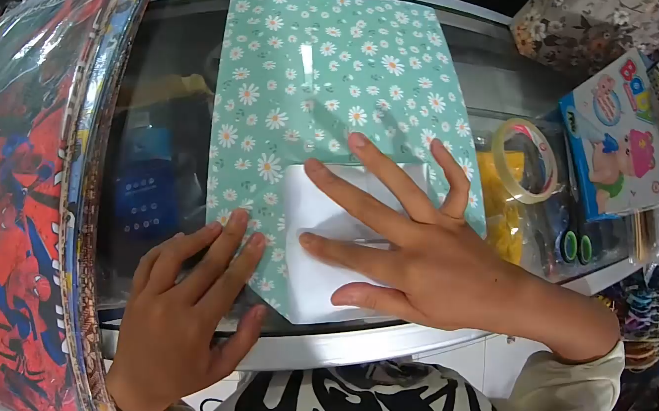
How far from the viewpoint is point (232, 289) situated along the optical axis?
187 mm

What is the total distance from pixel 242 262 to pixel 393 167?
0.115 m

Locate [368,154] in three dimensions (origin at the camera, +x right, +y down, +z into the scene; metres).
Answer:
(0.023, -0.030, 0.178)

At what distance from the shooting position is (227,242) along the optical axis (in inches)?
7.72

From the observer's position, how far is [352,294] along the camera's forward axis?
0.583ft

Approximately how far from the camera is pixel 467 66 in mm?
790

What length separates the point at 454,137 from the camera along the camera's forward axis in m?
0.251

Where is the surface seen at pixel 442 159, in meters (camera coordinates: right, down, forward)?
(0.073, -0.029, 0.187)

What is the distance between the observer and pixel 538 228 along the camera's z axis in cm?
43.9

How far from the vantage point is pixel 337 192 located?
0.185 m

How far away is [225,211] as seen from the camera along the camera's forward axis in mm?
212

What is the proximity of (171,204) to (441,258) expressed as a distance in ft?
0.980

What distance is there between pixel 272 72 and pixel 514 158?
422 mm

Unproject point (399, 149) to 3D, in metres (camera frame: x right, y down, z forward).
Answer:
(0.058, -0.046, 0.243)

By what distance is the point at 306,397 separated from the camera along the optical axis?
8.21 inches

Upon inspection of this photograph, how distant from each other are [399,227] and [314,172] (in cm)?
6.1
